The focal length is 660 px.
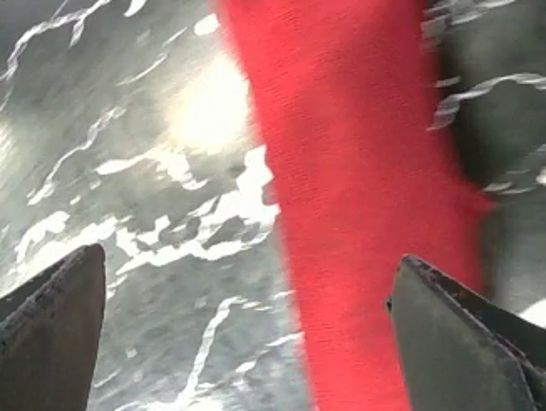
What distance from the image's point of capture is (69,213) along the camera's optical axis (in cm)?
29.5

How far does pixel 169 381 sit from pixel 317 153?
14.6cm

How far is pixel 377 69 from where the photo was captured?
7.23 inches

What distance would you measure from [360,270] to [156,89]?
0.385 ft

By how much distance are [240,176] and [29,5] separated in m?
0.125

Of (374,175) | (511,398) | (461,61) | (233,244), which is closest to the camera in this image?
(511,398)

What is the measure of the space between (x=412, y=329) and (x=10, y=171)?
0.765ft

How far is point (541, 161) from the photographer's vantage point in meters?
0.213

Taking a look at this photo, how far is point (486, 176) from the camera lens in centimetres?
22.0

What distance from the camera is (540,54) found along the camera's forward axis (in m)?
0.207

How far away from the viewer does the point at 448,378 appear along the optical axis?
0.355 feet

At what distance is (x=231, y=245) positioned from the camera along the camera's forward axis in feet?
0.865

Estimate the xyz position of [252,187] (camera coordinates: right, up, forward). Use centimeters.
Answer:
(-0.8, 0.7, 25.5)

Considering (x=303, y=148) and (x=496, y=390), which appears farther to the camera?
(x=303, y=148)

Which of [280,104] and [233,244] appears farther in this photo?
[233,244]

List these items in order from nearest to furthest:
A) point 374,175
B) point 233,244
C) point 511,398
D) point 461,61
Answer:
point 511,398, point 374,175, point 461,61, point 233,244

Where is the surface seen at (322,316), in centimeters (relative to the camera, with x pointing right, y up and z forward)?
(1.6, -3.6, 21.4)

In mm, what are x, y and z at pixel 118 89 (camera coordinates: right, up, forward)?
(-65, 49, 272)

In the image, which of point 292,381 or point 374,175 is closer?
point 374,175

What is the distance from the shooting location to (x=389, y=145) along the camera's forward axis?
18.6 cm

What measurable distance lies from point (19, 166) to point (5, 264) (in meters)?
0.050

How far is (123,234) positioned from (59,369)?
0.172m

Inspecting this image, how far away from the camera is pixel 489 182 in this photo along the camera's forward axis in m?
0.220
